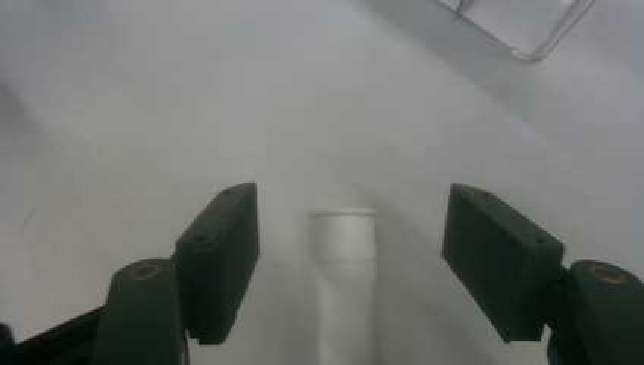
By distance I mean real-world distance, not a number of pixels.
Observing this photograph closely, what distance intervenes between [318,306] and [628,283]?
85 mm

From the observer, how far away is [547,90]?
14.7 centimetres

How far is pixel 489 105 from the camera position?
0.148 meters

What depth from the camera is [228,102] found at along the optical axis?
0.533 ft

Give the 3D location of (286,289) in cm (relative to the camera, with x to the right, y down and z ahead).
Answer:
(-1.5, 4.5, 13.9)

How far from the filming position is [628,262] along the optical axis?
0.419 ft

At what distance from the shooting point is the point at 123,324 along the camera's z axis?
51mm

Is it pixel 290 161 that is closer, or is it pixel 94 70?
pixel 290 161

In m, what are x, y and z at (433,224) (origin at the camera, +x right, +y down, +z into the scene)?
(0.047, 0.018, 0.139)

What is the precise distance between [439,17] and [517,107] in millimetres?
57

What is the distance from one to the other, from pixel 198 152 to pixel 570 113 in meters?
0.169

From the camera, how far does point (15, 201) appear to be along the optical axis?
163 millimetres

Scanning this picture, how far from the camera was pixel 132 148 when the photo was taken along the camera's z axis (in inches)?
6.39

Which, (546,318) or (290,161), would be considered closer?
(546,318)

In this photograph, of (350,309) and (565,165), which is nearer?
(350,309)

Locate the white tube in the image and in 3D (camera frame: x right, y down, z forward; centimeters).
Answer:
[345,291], at (0.8, 3.8, 11.4)

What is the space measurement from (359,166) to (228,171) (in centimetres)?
6.0

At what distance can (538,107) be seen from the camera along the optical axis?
0.145m
